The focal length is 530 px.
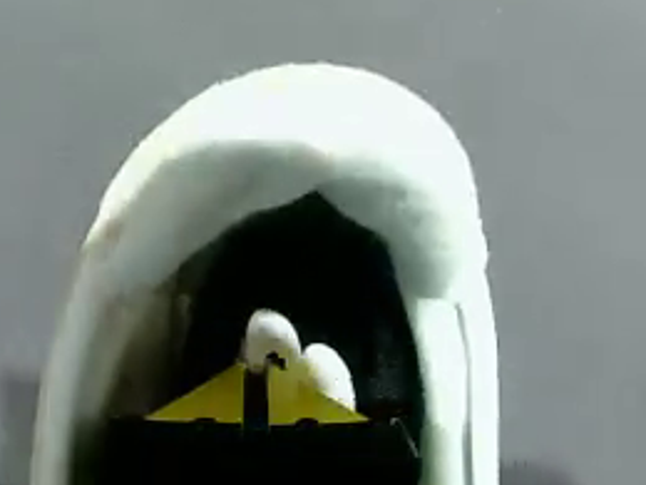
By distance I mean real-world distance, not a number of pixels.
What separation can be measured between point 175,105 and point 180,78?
1.1cm

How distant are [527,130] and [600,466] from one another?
147mm

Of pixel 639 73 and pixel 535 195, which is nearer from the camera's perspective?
pixel 535 195

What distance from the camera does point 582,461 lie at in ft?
0.61

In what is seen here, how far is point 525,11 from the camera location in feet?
0.70

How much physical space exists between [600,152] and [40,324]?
0.23 meters

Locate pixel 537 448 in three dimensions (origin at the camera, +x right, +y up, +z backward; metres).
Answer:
(0.084, -0.082, -0.182)

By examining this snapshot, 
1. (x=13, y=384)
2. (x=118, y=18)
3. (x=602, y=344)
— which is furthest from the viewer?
(x=602, y=344)

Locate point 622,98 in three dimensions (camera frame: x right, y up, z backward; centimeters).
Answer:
(14.8, 6.5, -22.0)

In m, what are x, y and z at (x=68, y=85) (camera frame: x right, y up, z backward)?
(-0.088, 0.053, -0.160)

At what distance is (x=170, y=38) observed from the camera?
6.76 inches

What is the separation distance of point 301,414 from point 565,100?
18.6 centimetres

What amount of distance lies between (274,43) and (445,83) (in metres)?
0.07

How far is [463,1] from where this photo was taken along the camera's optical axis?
205 mm

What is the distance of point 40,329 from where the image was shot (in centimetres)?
14.8

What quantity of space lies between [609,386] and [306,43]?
18.7cm

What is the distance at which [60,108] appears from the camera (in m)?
0.16

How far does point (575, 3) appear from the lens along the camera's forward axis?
0.22m

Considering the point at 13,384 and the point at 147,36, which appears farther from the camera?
the point at 147,36

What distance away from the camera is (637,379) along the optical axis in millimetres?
198

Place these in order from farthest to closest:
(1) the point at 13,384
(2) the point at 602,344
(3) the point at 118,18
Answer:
(2) the point at 602,344 → (3) the point at 118,18 → (1) the point at 13,384

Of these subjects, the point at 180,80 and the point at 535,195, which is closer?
the point at 180,80

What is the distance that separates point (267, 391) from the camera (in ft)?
0.32
